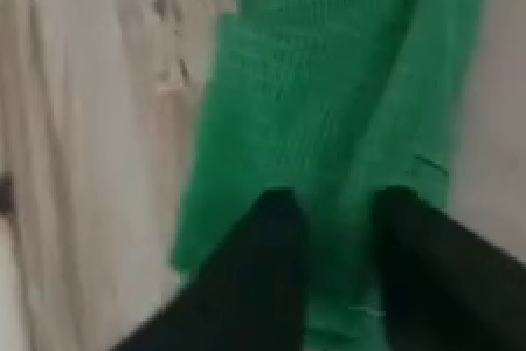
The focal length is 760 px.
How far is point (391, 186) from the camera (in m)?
0.106
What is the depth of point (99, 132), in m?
0.162
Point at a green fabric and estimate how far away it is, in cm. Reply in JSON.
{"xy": [349, 36], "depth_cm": 12.0}
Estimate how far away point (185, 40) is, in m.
0.164
